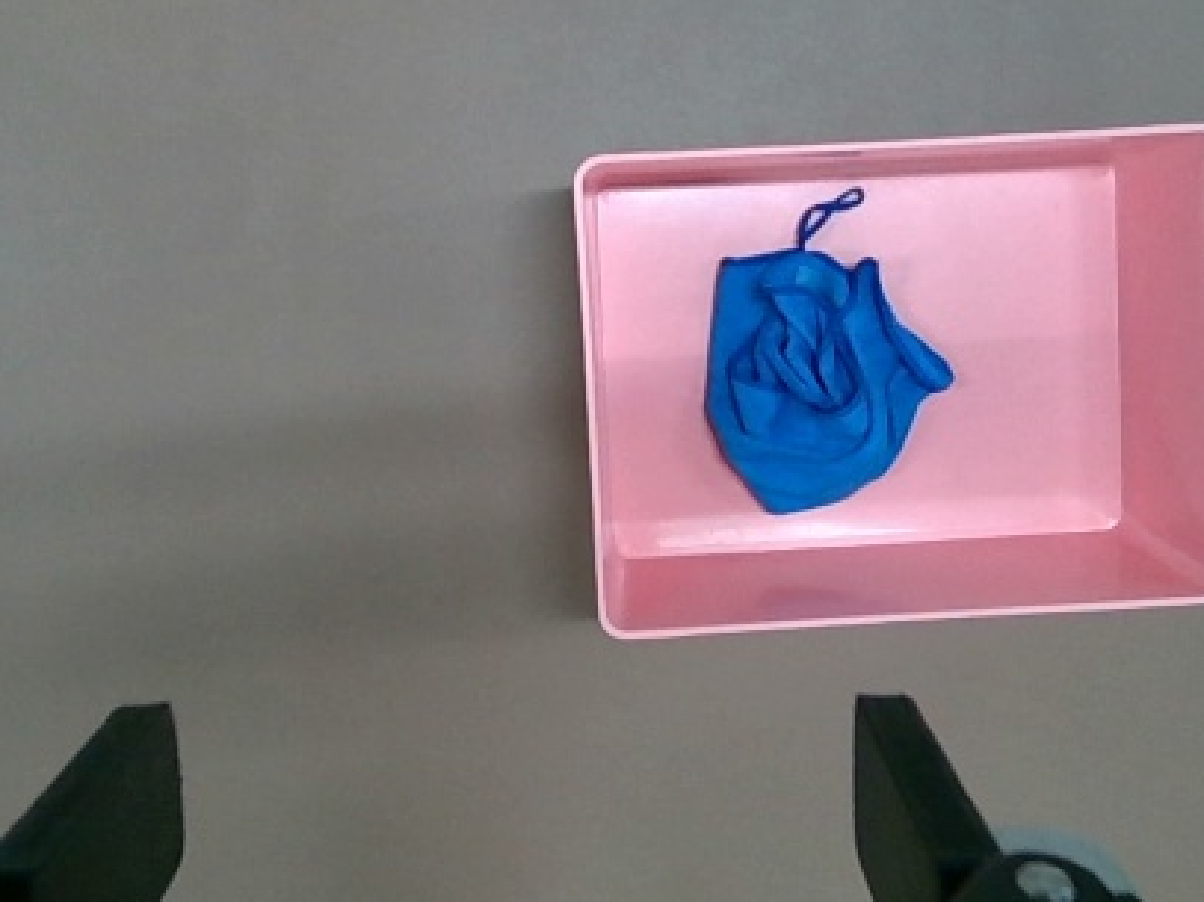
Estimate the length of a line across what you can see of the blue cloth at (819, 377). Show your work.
Real size ≈ 14.0 cm
Endpoints: (758, 255), (870, 479)
Apparent size = √((870 - 758)² + (479 - 255)²) = 250 px
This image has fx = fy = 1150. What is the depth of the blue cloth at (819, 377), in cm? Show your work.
Distance = focal length · real size / apparent size = 1150 · 14.0 / 250 = 64.4 cm
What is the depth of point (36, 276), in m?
0.656
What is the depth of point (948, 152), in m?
0.581
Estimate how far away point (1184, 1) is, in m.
0.646
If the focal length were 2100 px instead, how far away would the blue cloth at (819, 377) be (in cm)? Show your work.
Distance = focal length · real size / apparent size = 2100 · 14.0 / 250 = 117.6 cm
